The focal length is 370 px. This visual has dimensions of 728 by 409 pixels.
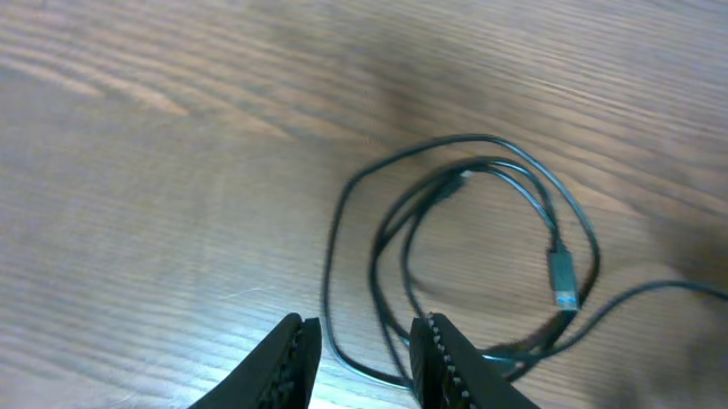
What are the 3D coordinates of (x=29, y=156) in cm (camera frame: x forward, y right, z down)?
(24.3, -22.5, -3.3)

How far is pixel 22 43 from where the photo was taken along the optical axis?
0.257 m

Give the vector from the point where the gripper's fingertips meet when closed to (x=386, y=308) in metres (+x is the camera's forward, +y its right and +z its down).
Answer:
(0.151, 0.014, 0.035)

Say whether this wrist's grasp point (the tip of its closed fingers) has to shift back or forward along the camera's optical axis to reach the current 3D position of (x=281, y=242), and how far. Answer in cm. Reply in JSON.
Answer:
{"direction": "forward", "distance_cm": 15.3}

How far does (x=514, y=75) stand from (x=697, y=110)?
15.7 cm

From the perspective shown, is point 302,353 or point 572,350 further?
point 572,350

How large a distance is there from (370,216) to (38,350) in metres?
0.221

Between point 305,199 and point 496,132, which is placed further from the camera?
point 496,132

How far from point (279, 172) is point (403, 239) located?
9.8 cm

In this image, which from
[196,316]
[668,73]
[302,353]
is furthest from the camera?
[668,73]

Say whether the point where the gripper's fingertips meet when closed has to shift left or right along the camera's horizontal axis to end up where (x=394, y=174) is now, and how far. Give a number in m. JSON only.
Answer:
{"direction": "right", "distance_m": 0.020}

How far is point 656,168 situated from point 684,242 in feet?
0.194

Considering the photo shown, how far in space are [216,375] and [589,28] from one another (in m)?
0.385

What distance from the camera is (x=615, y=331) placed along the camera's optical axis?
25.8 cm

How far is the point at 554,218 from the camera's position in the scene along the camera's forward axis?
269 millimetres

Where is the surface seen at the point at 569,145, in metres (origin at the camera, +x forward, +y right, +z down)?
(0.282, 0.155, -0.046)

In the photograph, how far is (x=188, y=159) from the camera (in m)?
0.253

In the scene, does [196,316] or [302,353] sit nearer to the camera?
[302,353]

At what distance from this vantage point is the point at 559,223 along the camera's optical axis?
269mm

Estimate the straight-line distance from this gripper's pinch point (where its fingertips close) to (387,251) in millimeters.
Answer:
159

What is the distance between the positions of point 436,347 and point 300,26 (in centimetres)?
26.7

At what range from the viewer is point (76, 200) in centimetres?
24.1

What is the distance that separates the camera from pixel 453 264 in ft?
0.841

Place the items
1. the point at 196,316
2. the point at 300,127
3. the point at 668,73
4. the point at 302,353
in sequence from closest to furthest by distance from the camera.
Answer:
1. the point at 302,353
2. the point at 196,316
3. the point at 300,127
4. the point at 668,73

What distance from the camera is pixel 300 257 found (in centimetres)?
24.8

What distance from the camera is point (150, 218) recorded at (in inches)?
9.57

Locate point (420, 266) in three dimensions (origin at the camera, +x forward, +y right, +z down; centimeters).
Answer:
(25.4, 3.7, 4.2)
